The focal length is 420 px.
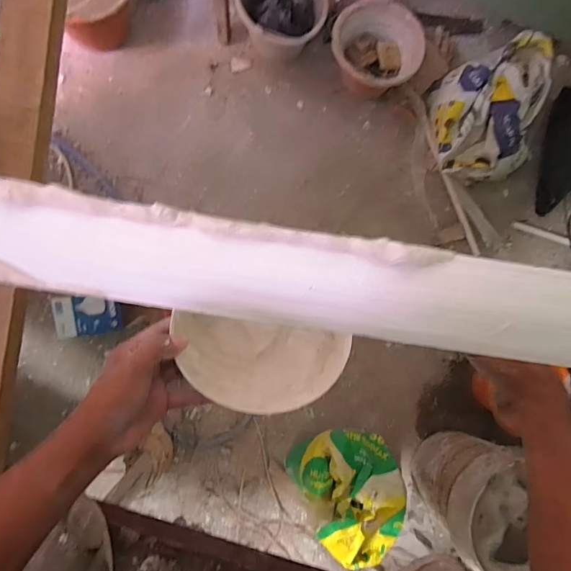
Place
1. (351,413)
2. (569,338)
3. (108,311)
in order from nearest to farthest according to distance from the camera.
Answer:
(569,338)
(108,311)
(351,413)

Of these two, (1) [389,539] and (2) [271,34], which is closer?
(1) [389,539]

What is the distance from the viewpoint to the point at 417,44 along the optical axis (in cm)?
123.9

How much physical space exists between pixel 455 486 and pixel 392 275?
0.887 meters

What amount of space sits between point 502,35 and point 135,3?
1.170 meters

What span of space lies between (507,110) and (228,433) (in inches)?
46.23

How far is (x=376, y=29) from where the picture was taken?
1.253 metres

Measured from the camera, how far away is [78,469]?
0.364 metres

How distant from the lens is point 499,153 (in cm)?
116.2

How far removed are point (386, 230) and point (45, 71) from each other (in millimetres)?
1018

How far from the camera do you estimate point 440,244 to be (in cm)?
131.6

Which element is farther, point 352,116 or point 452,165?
point 352,116

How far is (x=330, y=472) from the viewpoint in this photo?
100.3 centimetres

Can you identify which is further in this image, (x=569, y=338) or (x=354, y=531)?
(x=354, y=531)

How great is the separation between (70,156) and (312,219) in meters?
0.729

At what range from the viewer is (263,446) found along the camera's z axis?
119.4 centimetres

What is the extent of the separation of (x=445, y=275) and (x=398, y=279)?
0.111ft

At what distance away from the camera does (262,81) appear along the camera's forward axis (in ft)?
4.394

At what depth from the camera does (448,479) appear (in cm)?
98.6

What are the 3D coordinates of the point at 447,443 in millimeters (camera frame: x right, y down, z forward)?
(442, 431, 1080)

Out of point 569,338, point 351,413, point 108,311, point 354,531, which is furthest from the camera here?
point 351,413

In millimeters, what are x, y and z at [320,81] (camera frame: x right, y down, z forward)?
(115, -635, 1352)

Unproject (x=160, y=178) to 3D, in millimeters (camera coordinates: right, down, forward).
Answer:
(-367, -313, 1284)
